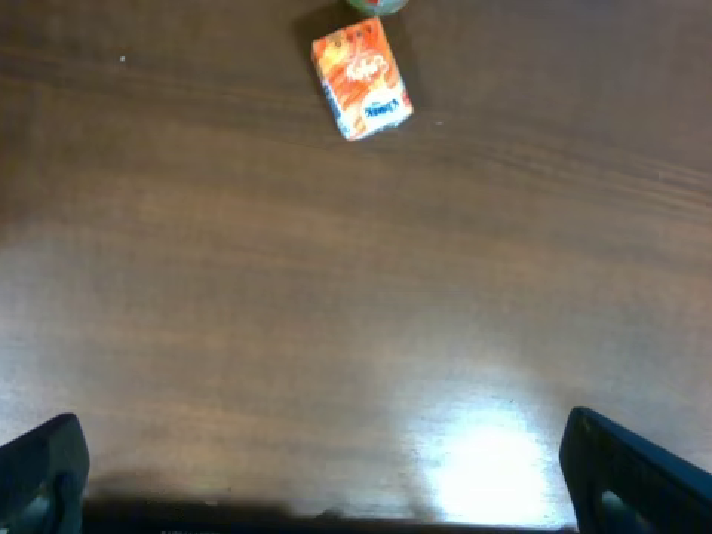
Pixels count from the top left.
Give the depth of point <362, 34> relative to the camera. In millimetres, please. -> 345 mm
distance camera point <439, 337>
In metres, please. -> 0.412 m
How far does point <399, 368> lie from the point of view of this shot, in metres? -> 0.408 m
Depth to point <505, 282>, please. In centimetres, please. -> 42.0 cm
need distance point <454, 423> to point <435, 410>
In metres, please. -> 0.022 m
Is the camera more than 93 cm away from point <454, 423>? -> no
